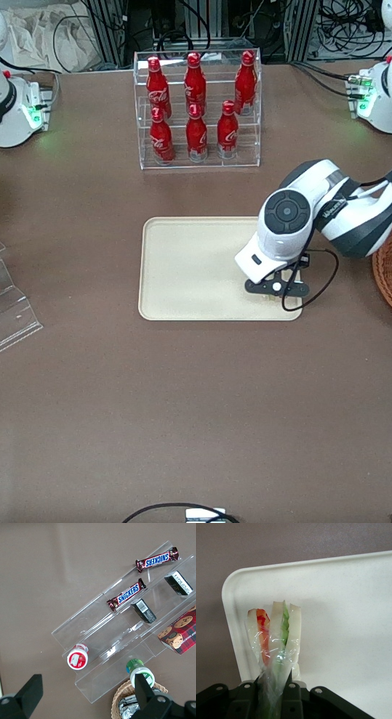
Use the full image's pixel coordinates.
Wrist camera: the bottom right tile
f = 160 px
Operator: How far off is the tray near (354, 605) from whoever took this picture? (in m) A rough figure will do.
Robot: From where the picture was taken, the tray near (354, 605) is about 0.20 meters away.
Operator: Give me the depth of the sandwich near (275, 642). (in m) A rough figure will do.
Robot: The sandwich near (275, 642) appears at a camera distance of 0.14 meters.
Operator: Where along the depth axis is pixel (295, 593), counting from the camera? (in m) A rough figure will do.
Robot: The estimated depth of pixel (295, 593) from the camera is 0.20 meters.
Operator: I need the actual distance from pixel (231, 670) to the sandwich near (275, 642), not the on-screen one. (in m) A rough figure will do.
Robot: Measured point to point, pixel (231, 670) and the sandwich near (275, 642) are 0.13 meters apart.
Operator: Camera distance of pixel (325, 681)? (in m) A rough figure will do.
Robot: The depth of pixel (325, 681) is 0.23 meters.
Operator: Give an estimate of the distance between the tray near (354, 605) and pixel (231, 653). (in m) A rough figure will do.
Robot: Taking depth into account, the tray near (354, 605) and pixel (231, 653) are 0.18 meters apart.
Operator: Pixel (317, 611) — depth? (in m) A rough figure will do.
Robot: From where the picture was taken, pixel (317, 611) is about 0.20 meters away.
Operator: How do pixel (292, 536) and pixel (231, 670) compare, which is closer to the camera?
Robot: Between pixel (292, 536) and pixel (231, 670), the one closer to the camera is pixel (292, 536).
